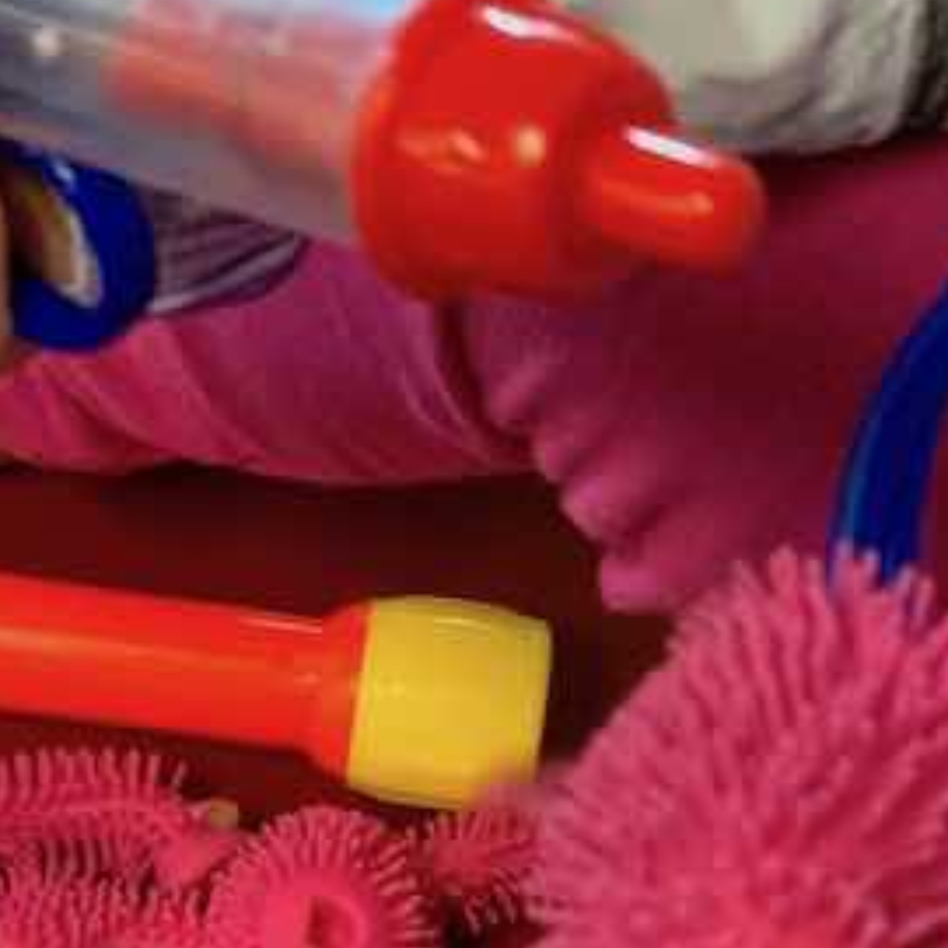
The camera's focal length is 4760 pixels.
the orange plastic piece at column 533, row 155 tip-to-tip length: 5.2 cm
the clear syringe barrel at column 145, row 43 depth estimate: 64.6 cm
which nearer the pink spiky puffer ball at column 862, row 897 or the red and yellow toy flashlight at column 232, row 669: the pink spiky puffer ball
